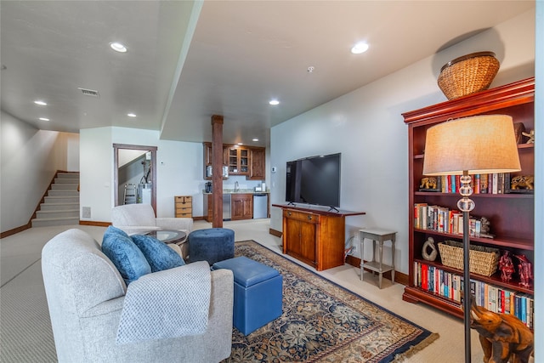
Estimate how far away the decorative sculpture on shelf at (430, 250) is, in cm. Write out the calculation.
Edges: (430, 237), (430, 261)
True size ~ 23.7 cm
Size in pixels = 261 - 237 = 24 px
Focal length ~ 230 px
Depth = focal length * true size / size in pixels = 230 * 23.7 / 24 = 227.1 cm
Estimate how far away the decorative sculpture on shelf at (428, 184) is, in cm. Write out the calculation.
Edges: (419, 185), (438, 185)
True size ~ 18.4 cm
Size in pixels = 438 - 419 = 19 px
Depth = focal length * true size / size in pixels = 230 * 18.4 / 19 = 222.7 cm
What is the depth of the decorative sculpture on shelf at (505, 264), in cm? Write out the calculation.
Edges: (503, 251), (509, 282)
True size ~ 23.8 cm
Size in pixels = sqrt((509 - 503)**2 + (282 - 251)**2) = 32 px
Depth = focal length * true size / size in pixels = 230 * 23.8 / 32 = 171.1 cm
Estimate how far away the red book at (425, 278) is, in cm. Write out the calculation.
Edges: (424, 264), (424, 289)
True size ~ 24.0 cm
Size in pixels = 289 - 264 = 25 px
Depth = focal length * true size / size in pixels = 230 * 24.0 / 25 = 220.8 cm
